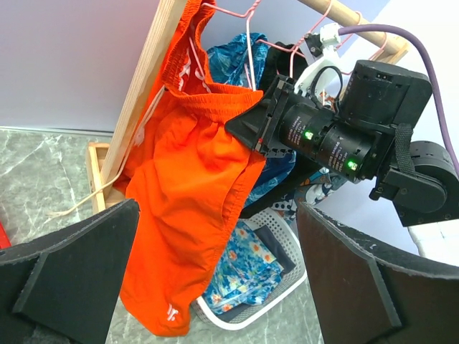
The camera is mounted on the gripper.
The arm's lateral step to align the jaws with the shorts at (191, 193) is 2 inches left.
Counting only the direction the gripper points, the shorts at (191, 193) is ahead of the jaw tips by 7 inches.
